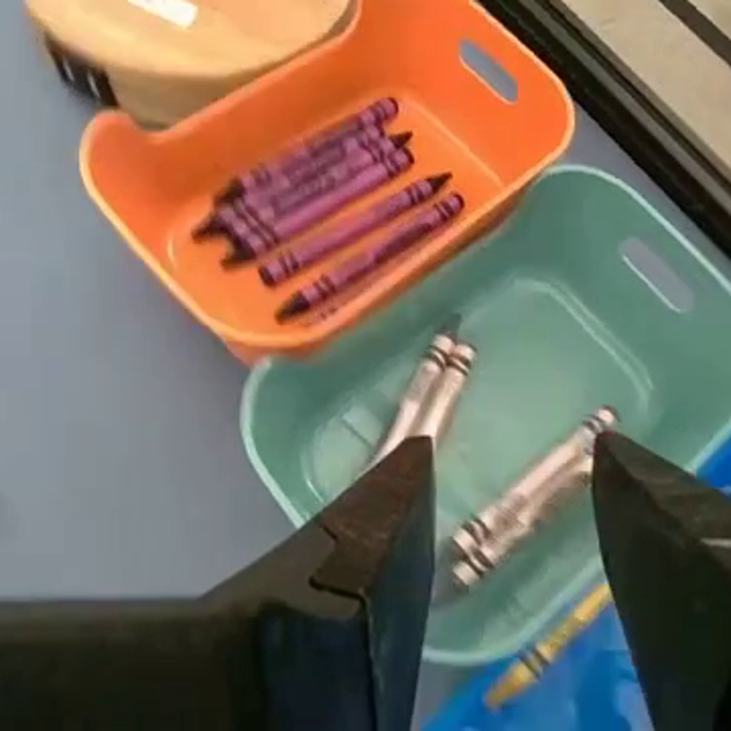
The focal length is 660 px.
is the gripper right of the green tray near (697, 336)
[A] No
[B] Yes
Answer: A
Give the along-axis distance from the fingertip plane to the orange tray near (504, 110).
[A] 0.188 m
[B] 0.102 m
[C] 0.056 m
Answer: A
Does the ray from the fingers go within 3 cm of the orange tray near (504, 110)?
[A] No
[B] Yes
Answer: A
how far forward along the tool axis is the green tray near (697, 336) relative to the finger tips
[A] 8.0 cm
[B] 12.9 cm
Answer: B
